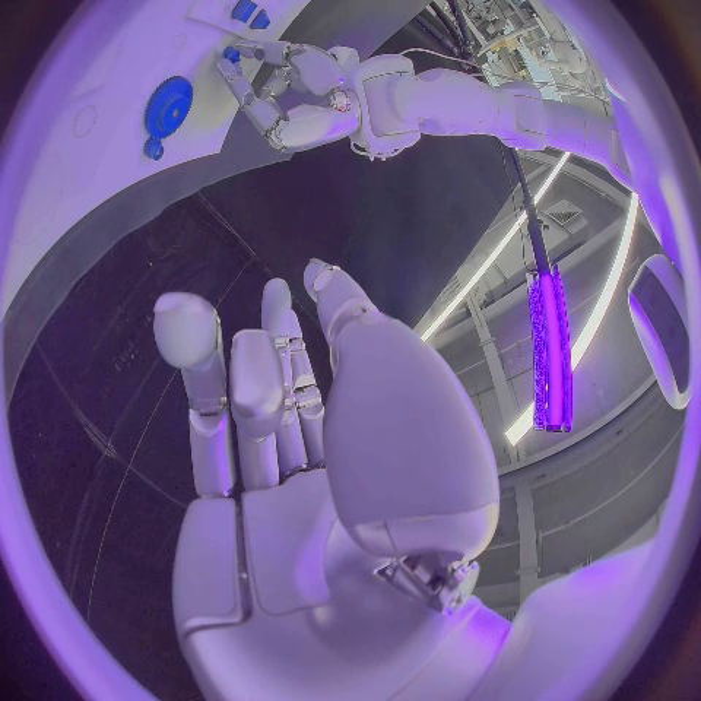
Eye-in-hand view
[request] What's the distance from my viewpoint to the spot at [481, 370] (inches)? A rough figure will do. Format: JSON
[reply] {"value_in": 85}
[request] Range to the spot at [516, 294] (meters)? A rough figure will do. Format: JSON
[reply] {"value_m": 2.04}
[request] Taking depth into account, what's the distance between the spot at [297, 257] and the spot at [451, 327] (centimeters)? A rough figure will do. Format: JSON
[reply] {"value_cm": 260}
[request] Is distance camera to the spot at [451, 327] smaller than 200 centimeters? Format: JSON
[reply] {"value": false}
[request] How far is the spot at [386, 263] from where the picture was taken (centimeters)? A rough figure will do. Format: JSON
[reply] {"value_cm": 100}
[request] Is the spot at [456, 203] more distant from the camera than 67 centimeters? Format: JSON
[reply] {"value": true}
